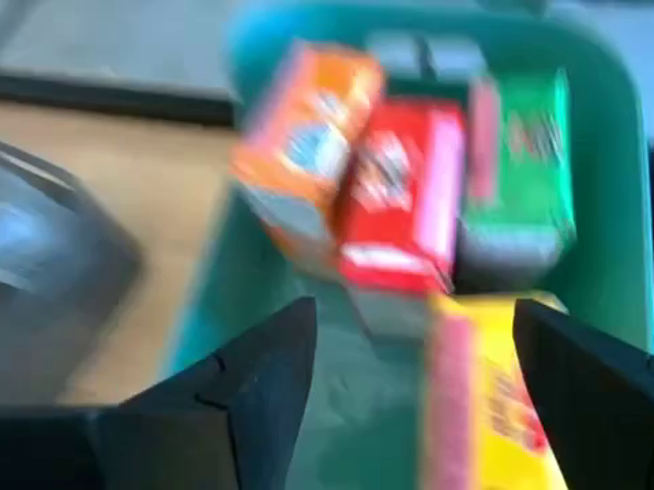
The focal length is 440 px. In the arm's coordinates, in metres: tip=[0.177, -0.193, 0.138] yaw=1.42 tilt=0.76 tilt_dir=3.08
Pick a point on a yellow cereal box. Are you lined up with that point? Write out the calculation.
Yellow cereal box: pixel (481, 379)
Where the gripper would land if lowered straight down: (417, 381)
Offset right in the picture ≈ 0.020 m
Offset up in the picture ≈ -0.010 m
Picture right, in the arm's axes = (cos(yaw), sin(yaw)) = (cos(1.42), sin(1.42)) = (0.150, 0.989)
Picture up, in the arm's axes = (-sin(yaw), cos(yaw)) = (-0.989, 0.150)
Move = offset right × picture right + offset up × picture up = 0.020 × (0.150, 0.989) + (-0.010) × (-0.989, 0.150) = (0.013, 0.018) m
Target = tip + move = (0.177, -0.193) + (0.013, 0.018) = (0.190, -0.175) m
Length of the move = √(0.013² + 0.018²) = 0.022 m
Lined up (within 0.02 m)? 0.022 ≥ 0.02, so no
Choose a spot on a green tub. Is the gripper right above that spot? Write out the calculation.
Green tub: pixel (357, 451)
Where the gripper would land if lowered straight down: (417, 381)
Offset right in the picture ≈ -0.034 m
Offset up in the picture ≈ -0.037 m
Picture right, in the arm's axes = (cos(yaw), sin(yaw)) = (cos(1.42), sin(1.42)) = (0.150, 0.989)
Picture up, in the arm's axes = (-sin(yaw), cos(yaw)) = (-0.989, 0.150)
Move = offset right × picture right + offset up × picture up = -0.034 × (0.150, 0.989) + (-0.037) × (-0.989, 0.150) = (0.031, -0.039) m
Target = tip + move = (0.177, -0.193) + (0.031, -0.039) = (0.208, -0.232) m
Length of the move = √(0.031² + (-0.039)²) = 0.050 m
Lined up (within 0.02 m)? 0.050 ≥ 0.02, so no
